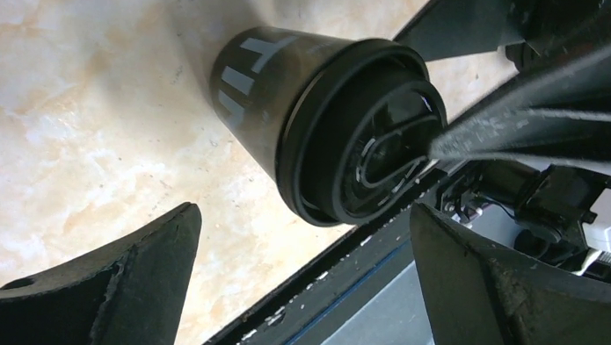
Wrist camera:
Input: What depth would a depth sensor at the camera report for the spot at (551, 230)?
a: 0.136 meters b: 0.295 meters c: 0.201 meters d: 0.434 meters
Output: d
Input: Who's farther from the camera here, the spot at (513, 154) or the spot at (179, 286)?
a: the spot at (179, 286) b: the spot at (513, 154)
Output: b
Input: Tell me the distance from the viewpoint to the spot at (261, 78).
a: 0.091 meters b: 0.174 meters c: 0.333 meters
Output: b
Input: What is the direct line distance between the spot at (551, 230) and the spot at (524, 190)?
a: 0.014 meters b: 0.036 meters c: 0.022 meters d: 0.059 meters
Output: d
